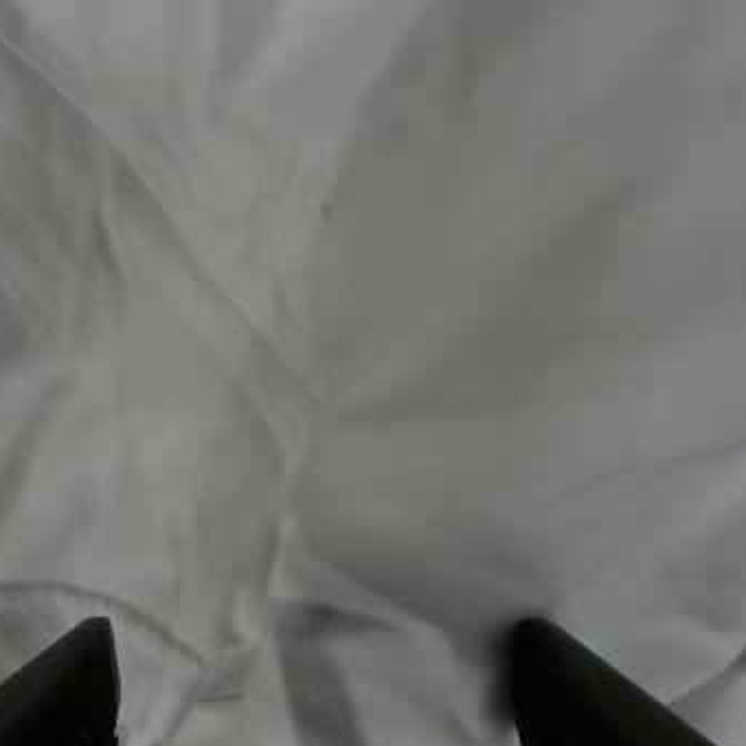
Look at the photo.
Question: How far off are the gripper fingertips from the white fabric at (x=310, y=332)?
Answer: It's 7.5 centimetres.

